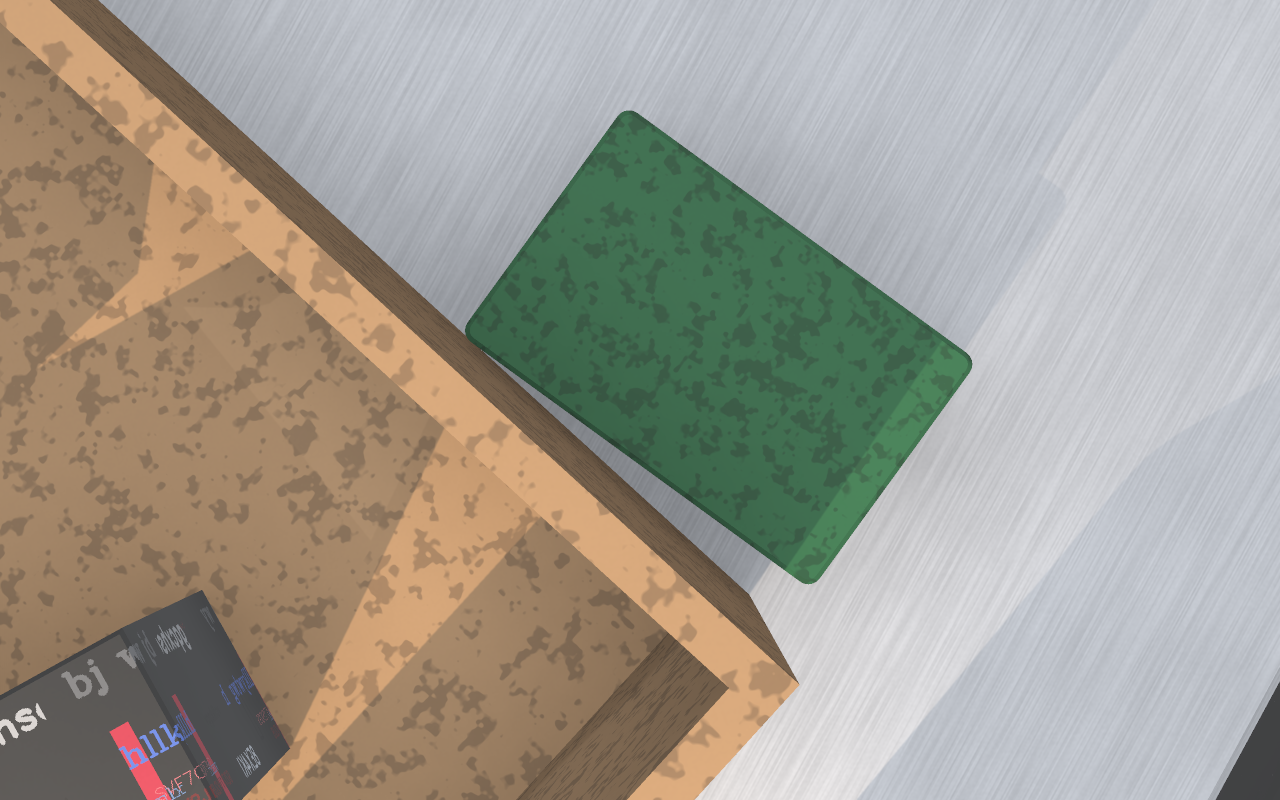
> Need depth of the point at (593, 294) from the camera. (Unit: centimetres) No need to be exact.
53
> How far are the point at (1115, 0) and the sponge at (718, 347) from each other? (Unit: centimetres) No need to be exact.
12
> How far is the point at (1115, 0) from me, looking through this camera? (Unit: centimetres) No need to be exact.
56
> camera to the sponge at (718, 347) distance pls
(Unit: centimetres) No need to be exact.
53
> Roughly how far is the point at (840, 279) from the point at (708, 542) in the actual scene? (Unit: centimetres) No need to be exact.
7
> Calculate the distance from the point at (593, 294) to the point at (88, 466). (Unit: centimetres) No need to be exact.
12
